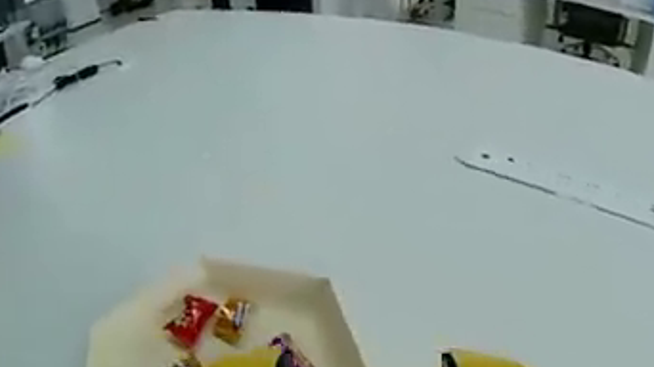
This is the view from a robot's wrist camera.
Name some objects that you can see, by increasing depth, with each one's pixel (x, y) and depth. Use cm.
1. red candy: [190, 323]; 27.1 cm
2. gold wrapped candy: [230, 323]; 27.5 cm
3. black office chair: [586, 33]; 273.1 cm

